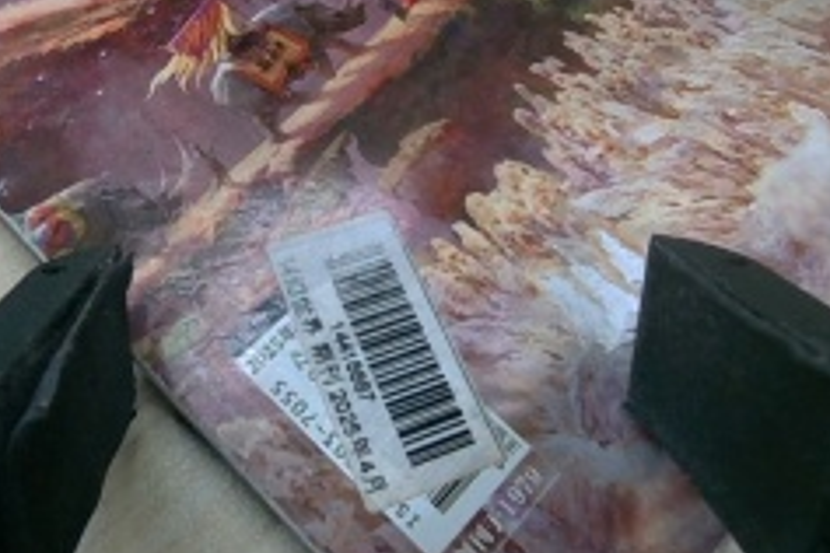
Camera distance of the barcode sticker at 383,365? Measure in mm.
103 millimetres.

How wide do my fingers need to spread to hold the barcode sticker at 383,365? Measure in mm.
19 millimetres.

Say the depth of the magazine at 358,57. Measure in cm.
13.0 centimetres.

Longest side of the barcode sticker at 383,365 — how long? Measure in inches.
1.5 inches.

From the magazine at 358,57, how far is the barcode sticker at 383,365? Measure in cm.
5.5 centimetres.

